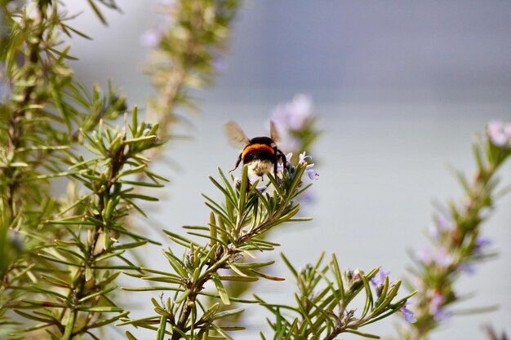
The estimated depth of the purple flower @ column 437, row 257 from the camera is 45 centimetres.
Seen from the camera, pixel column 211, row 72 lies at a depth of 50 centimetres.
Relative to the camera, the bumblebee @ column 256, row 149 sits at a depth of 35 centimetres.
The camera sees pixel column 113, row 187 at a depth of 31 centimetres.
